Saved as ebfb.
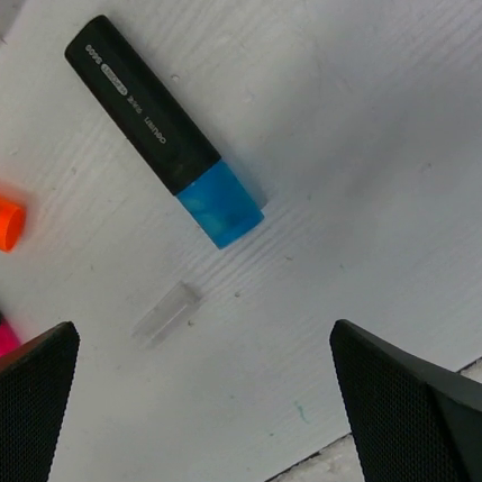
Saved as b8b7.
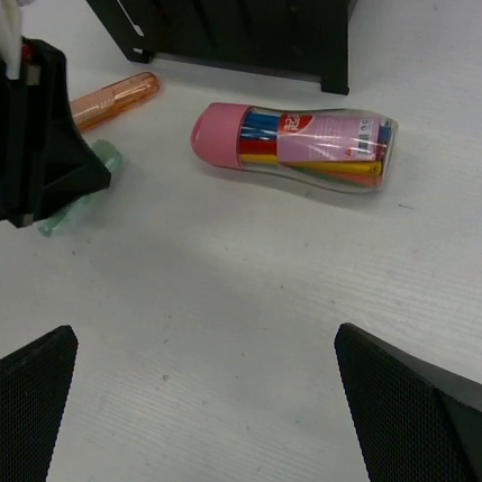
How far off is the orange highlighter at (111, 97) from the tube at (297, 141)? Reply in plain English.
Going straight from the tube at (297, 141) to the orange highlighter at (111, 97) covers 16.9 centimetres.
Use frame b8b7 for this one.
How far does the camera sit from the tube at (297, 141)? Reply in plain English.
The depth of the tube at (297, 141) is 26.9 centimetres.
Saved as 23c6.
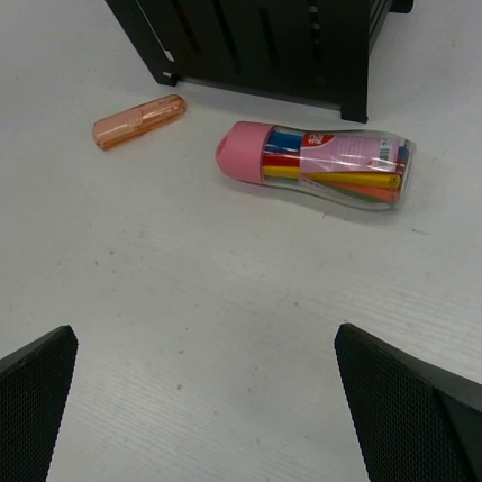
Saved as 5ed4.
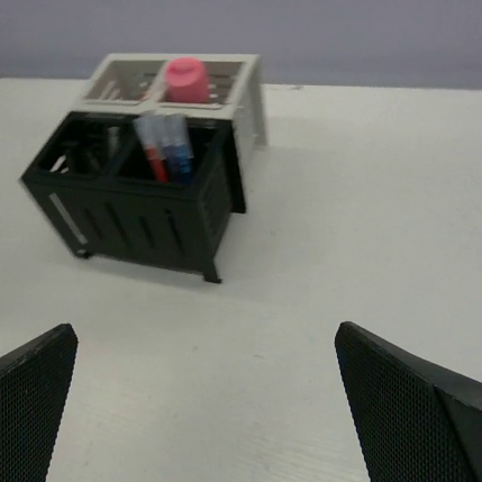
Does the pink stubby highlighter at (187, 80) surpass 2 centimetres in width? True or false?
true
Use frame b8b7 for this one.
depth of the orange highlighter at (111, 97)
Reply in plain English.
The estimated depth of the orange highlighter at (111, 97) from the camera is 35.5 centimetres.
